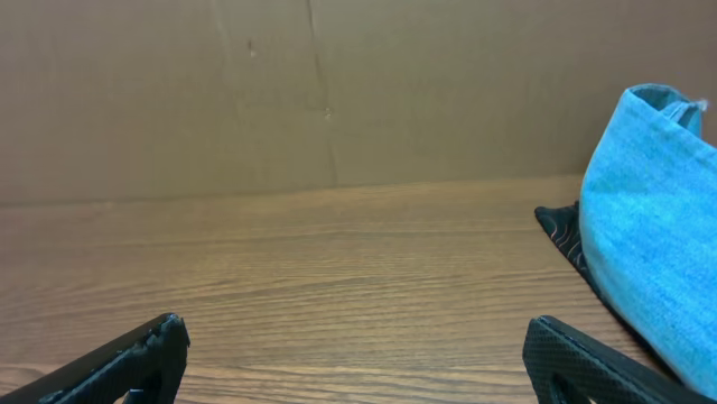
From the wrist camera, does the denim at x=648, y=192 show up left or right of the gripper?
I'd say right.
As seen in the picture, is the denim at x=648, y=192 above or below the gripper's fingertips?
The denim at x=648, y=192 appears above the gripper's fingertips in the picture.
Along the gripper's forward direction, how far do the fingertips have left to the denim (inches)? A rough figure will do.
The denim: 10 in.
